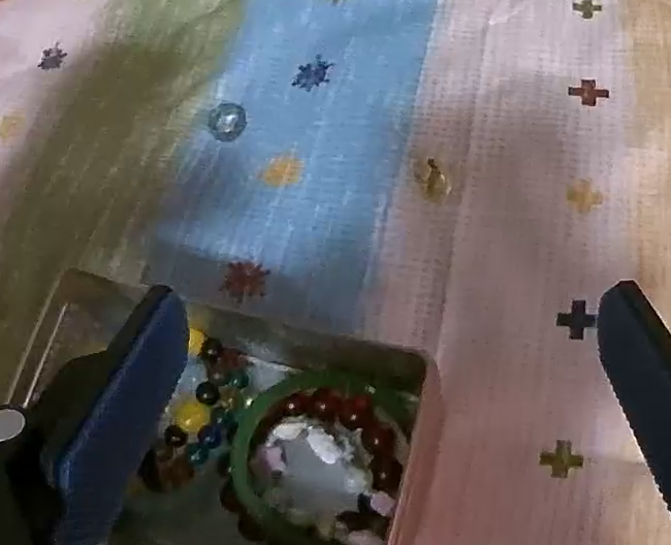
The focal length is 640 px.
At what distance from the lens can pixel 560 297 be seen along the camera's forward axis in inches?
9.59

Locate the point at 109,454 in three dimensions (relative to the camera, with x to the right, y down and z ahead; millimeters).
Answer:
(-34, 29, 89)

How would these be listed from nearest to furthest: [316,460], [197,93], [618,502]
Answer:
[618,502], [316,460], [197,93]

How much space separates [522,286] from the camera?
0.818ft

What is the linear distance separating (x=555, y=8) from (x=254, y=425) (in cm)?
25.1

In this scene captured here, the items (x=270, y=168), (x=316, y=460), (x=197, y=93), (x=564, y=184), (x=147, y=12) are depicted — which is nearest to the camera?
(x=316, y=460)

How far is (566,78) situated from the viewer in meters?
0.281

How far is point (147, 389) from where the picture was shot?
0.104 metres

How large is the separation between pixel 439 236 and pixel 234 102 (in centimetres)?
13.3

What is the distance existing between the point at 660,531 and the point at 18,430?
21.1cm

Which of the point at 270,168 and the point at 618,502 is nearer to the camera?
the point at 618,502

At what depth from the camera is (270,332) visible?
0.215 meters

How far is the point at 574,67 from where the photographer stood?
0.282 meters

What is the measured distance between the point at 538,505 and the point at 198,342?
145 millimetres

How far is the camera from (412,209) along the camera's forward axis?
10.85 inches

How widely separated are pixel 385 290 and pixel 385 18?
0.504 ft

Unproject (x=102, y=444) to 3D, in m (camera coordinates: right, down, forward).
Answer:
(-0.034, 0.027, 0.088)

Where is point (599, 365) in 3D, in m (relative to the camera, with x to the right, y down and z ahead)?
(0.100, 0.039, 0.230)

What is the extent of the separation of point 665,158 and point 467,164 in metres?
0.091

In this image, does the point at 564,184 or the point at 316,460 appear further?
the point at 564,184

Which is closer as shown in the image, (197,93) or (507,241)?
(507,241)

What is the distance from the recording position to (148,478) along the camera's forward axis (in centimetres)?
24.7

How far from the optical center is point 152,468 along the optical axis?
9.71 inches
